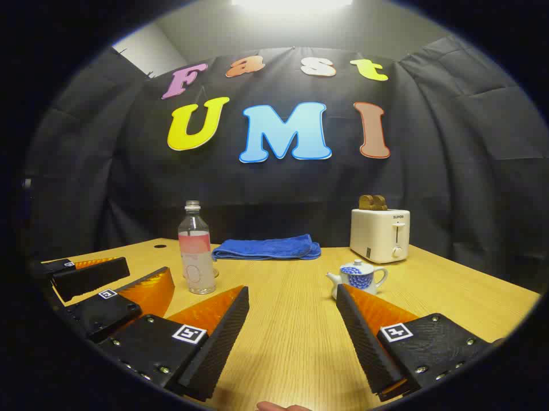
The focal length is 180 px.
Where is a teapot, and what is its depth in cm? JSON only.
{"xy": [356, 278], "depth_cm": 25.5}
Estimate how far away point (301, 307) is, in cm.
26.5
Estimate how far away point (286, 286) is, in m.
0.35
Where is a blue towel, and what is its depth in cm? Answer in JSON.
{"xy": [266, 248], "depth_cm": 58.0}
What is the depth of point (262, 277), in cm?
40.3
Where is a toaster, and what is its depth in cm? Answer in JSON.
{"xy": [380, 234], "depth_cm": 44.6}
